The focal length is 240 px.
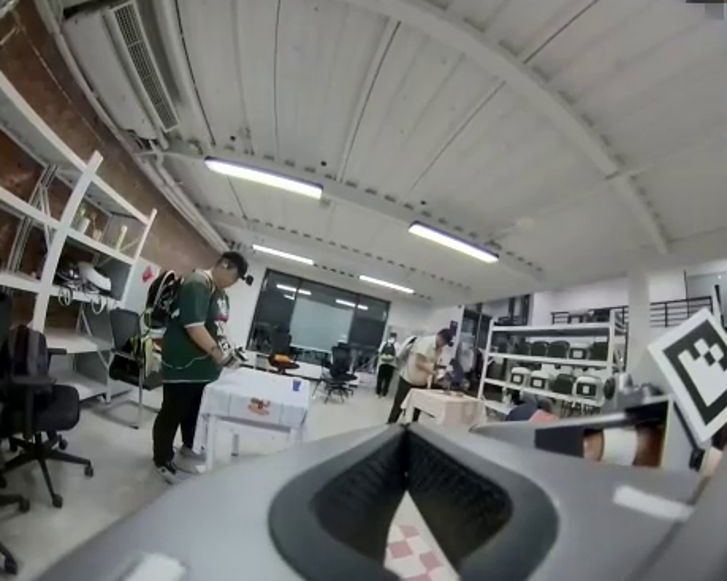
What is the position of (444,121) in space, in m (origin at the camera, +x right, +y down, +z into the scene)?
(0.564, -1.289, 1.545)

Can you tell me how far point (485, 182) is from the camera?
200.0 centimetres

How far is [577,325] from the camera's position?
2.097m

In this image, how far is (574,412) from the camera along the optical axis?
1.813 m

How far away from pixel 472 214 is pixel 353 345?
3556 mm

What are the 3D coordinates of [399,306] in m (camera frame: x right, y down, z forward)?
(0.782, 0.339, 5.099)

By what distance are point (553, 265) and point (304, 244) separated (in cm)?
414.1

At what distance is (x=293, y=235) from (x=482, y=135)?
11.474 feet

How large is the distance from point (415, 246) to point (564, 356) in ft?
8.676

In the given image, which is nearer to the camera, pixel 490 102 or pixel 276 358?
pixel 490 102

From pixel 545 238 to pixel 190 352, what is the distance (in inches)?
141.42

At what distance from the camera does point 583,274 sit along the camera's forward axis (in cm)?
280.5

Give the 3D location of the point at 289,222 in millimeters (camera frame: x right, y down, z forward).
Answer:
(-1251, -1142, 3949)

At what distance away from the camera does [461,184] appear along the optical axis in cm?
214.2

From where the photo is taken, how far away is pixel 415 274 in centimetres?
472.4

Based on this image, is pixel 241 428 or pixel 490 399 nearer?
pixel 241 428

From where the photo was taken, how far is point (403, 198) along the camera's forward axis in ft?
8.649

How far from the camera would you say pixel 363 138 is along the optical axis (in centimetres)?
194.1

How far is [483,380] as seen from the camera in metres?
3.259

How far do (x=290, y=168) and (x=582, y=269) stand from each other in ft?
13.612

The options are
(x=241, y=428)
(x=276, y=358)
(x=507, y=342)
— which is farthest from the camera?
(x=276, y=358)

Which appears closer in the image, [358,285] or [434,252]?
[434,252]

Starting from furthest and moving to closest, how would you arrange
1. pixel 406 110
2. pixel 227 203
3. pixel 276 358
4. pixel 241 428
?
pixel 276 358, pixel 227 203, pixel 406 110, pixel 241 428
